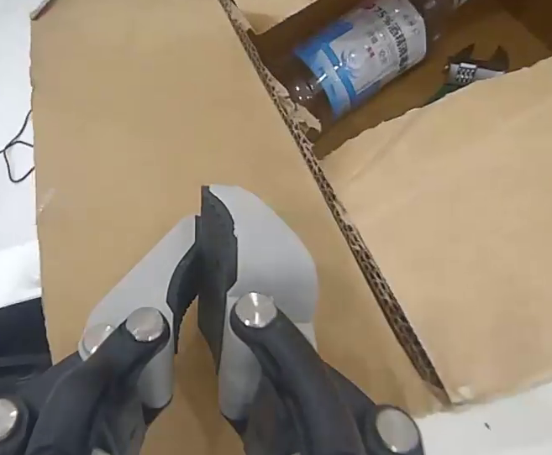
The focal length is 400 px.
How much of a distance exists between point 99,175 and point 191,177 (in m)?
0.046

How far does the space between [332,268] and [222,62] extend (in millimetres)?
107

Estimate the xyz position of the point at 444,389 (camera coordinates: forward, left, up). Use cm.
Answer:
(11.9, -4.5, -4.5)

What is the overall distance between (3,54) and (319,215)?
1.914 meters

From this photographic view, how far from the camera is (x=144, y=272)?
3.91 inches

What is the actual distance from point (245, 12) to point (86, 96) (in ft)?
0.296

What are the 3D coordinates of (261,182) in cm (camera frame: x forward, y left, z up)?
(15.1, 0.7, 1.6)

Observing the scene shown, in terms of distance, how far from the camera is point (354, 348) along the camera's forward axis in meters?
0.126

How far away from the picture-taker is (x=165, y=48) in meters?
0.191

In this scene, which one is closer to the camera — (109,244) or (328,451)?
(328,451)

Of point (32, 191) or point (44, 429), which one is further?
point (32, 191)

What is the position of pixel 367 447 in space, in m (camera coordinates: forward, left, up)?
(0.072, -0.015, -0.038)

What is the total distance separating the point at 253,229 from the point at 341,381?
0.040 meters

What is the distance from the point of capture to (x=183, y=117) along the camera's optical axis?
171 millimetres

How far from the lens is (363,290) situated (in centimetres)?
13.1

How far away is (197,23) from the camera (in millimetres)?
192

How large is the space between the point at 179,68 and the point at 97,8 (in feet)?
0.281

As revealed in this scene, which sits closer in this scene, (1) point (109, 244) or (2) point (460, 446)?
(1) point (109, 244)

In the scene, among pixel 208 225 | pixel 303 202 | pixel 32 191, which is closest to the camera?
pixel 208 225

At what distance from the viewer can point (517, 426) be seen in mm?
251

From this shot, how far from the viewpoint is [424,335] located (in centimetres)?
12.3

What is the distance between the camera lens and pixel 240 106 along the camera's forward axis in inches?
6.58

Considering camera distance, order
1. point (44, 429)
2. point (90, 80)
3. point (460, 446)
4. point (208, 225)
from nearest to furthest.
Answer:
point (44, 429)
point (208, 225)
point (90, 80)
point (460, 446)
